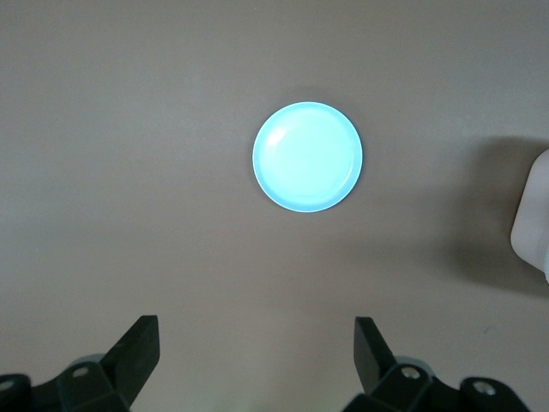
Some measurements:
The distance from the light blue plate at (x=308, y=158) to the white lidded box at (x=533, y=215) is 35.4 cm.
In reality, the light blue plate is 18.7 cm wide.
The camera is separated from the light blue plate by 57.5 cm.
